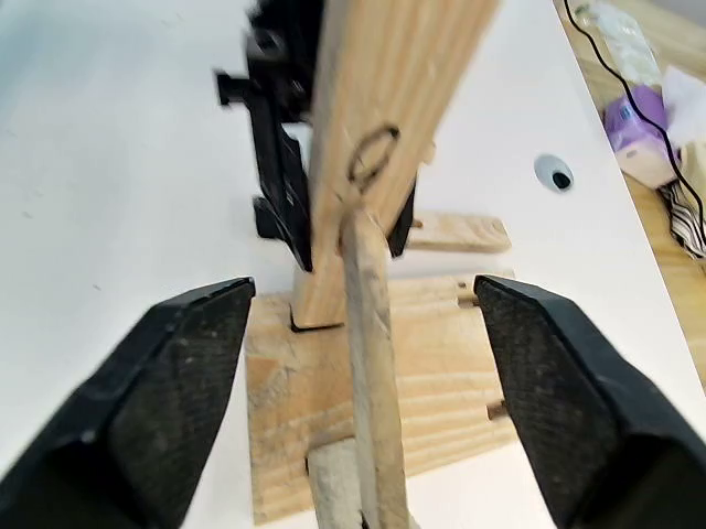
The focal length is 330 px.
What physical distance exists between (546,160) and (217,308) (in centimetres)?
46.1

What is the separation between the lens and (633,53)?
2.018 ft

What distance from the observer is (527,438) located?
75 mm

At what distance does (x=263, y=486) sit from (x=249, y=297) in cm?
16.8

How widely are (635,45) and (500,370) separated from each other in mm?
870

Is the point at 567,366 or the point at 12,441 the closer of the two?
the point at 567,366

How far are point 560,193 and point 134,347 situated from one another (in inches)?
18.30

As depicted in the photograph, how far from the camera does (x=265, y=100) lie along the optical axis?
13.8cm

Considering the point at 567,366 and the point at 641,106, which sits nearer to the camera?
the point at 567,366

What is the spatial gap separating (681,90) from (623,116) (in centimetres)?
7.4

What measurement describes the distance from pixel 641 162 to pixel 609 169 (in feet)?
0.183

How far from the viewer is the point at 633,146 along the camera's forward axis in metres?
0.453

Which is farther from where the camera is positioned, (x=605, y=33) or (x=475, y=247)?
(x=605, y=33)

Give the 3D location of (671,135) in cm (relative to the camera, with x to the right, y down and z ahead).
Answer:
(41.5, -18.6, 44.1)

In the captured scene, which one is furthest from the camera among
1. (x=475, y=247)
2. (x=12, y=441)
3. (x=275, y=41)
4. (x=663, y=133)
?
(x=663, y=133)

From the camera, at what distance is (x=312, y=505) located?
21.3 centimetres

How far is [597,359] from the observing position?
2.23 inches

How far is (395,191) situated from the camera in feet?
0.430

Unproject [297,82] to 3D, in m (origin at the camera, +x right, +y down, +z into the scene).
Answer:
(-0.026, -0.078, 0.137)

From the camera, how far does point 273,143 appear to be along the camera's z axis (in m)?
0.139

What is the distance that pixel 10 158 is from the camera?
9.49 inches

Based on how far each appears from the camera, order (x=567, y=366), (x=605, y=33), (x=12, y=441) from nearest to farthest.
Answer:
(x=567, y=366)
(x=12, y=441)
(x=605, y=33)

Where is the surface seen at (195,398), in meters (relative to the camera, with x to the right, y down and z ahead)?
(-0.035, 0.026, 0.071)
